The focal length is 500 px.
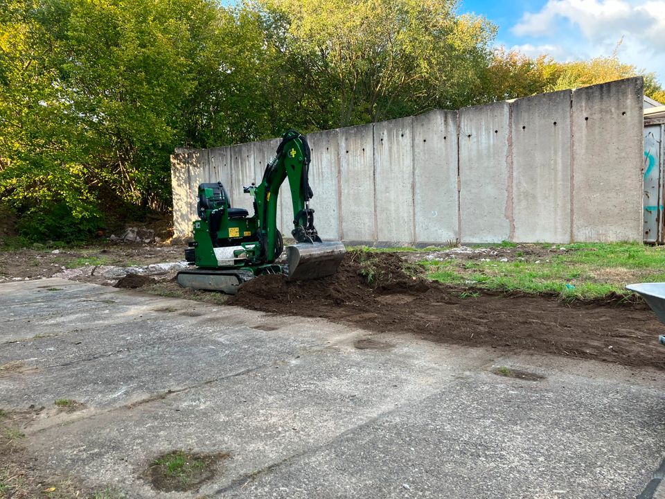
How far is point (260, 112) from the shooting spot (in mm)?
24312

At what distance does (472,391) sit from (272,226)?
581 centimetres

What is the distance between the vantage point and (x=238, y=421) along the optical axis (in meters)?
3.36

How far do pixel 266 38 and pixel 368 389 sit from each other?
24.0 m

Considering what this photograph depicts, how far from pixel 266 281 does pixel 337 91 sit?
2020cm

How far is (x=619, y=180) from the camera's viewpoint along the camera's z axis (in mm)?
11273

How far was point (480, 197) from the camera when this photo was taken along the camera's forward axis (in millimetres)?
13453

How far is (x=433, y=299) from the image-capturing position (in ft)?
24.0

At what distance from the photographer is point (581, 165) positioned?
11789 mm

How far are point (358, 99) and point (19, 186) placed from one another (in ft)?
52.0

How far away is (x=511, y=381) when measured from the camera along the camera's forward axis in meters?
3.98

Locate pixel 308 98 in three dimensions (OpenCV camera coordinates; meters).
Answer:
(-1.26, -7.93, 26.31)

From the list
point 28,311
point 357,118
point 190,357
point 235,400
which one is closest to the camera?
point 235,400

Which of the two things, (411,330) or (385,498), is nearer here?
(385,498)

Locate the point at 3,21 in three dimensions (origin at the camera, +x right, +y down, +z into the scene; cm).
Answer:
(-1127, -780, 1714)

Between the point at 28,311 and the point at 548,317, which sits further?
the point at 28,311

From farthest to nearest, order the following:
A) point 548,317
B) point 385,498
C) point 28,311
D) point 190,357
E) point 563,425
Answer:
point 28,311, point 548,317, point 190,357, point 563,425, point 385,498

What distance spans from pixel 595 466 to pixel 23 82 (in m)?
18.6

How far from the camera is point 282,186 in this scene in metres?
18.1

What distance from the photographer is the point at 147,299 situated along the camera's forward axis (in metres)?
8.62

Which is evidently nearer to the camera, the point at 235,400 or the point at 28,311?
the point at 235,400

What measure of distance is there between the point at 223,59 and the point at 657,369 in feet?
66.0

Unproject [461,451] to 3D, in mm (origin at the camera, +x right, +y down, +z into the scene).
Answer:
(740, 1157, 2865)
